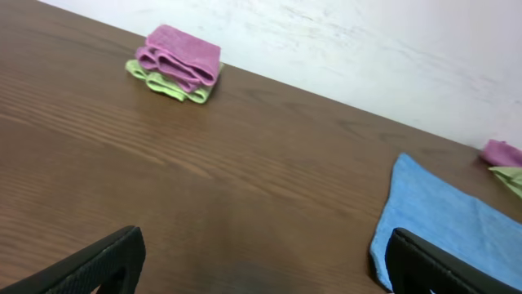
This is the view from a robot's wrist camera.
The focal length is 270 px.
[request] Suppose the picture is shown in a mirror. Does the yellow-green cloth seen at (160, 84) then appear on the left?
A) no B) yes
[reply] A)
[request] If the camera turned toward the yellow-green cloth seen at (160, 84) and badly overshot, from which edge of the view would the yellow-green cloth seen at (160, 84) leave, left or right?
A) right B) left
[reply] A)
